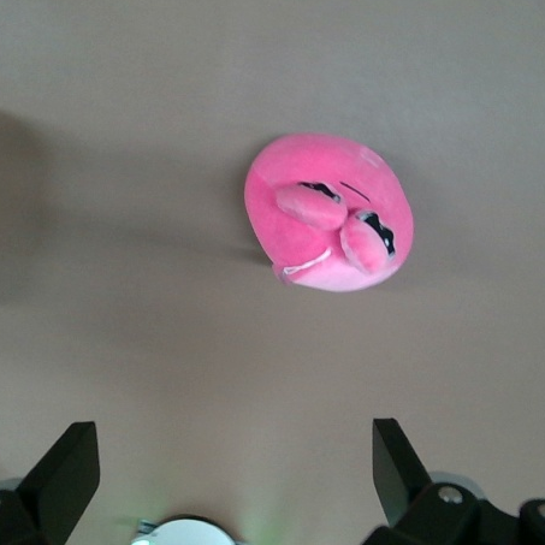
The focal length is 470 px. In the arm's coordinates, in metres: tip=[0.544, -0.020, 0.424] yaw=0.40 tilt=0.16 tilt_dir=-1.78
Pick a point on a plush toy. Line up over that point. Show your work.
Plush toy: at (329, 208)
Going straight down, the gripper lands at: (280, 243)
Gap right in the image ≈ 0.043 m
Gap up in the image ≈ 0.044 m
Image right, in the arm's axes = (cos(yaw), sin(yaw)) = (cos(0.40), sin(0.40)) = (0.921, 0.389)
Image up, in the arm's axes = (-sin(yaw), cos(yaw)) = (-0.389, 0.921)
Move = gap right · image right + gap up · image up = 0.043 · (0.921, 0.389) + 0.044 · (-0.389, 0.921) = (0.022, 0.057) m
Target = tip + move = (0.544, -0.020) + (0.022, 0.057) = (0.566, 0.037) m
Distance to move = √(0.022² + 0.057²) = 0.061 m
Lined up to begin with (within 0.02 m)? 0.061 ≥ 0.02, so no
